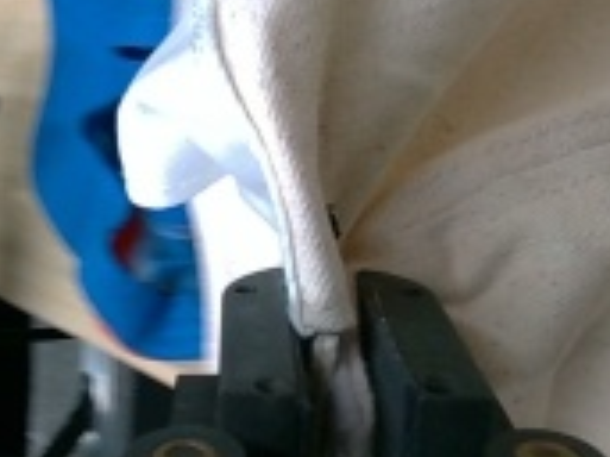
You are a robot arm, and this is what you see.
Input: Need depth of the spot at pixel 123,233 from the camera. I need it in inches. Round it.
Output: 15
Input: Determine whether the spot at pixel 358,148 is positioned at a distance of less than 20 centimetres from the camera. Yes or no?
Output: Yes
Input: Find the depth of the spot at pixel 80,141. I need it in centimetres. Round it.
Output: 40
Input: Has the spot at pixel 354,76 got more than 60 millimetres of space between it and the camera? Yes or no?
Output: Yes
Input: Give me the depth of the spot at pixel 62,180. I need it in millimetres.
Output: 412
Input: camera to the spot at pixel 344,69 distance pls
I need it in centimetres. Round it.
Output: 10
